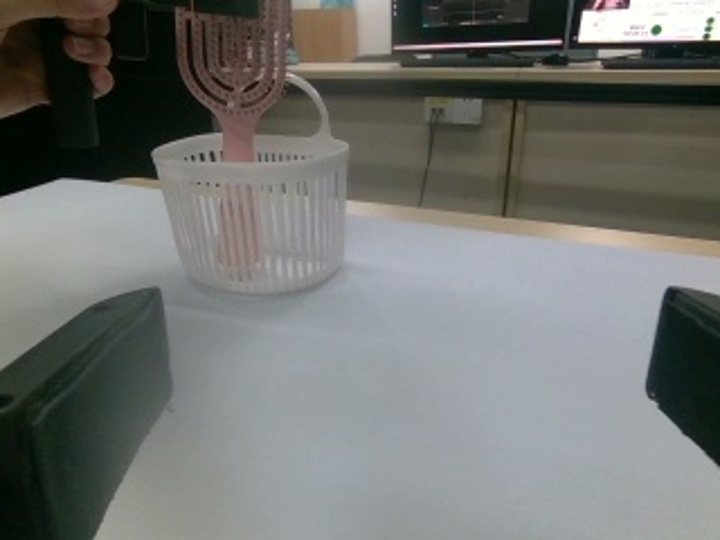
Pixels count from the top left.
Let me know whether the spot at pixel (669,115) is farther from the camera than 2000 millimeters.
no
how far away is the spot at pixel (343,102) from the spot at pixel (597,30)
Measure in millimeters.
About 821 millimeters.
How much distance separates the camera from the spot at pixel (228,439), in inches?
8.7 inches, roughly.
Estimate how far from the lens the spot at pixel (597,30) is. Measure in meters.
It's about 1.501 meters away.
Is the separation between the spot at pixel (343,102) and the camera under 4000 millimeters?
yes
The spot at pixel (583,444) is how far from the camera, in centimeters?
The spot at pixel (583,444) sits about 21.1 centimeters away.
